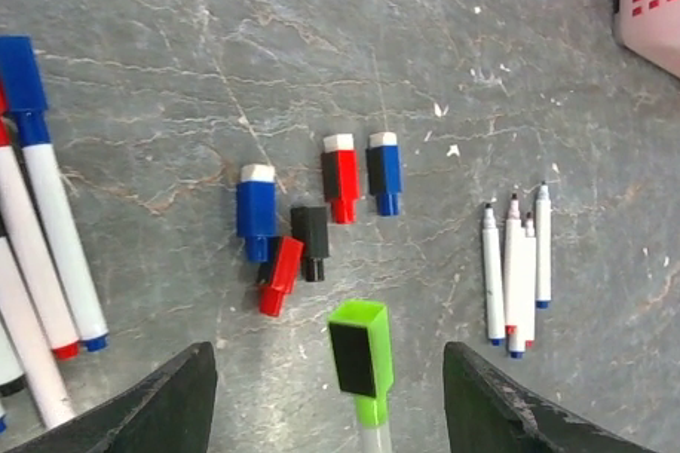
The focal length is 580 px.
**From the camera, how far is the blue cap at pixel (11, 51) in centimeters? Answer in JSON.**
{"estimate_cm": 17.7}

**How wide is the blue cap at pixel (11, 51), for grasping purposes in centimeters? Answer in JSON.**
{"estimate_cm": 1.1}

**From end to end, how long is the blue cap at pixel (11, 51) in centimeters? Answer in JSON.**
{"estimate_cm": 3.3}

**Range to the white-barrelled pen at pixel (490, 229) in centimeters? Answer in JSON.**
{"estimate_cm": 34.7}

